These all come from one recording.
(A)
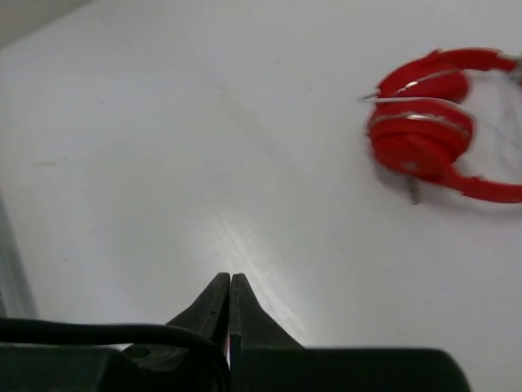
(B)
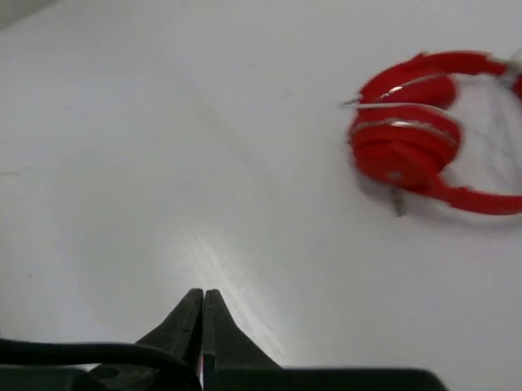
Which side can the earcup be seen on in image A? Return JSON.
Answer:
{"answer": "right"}
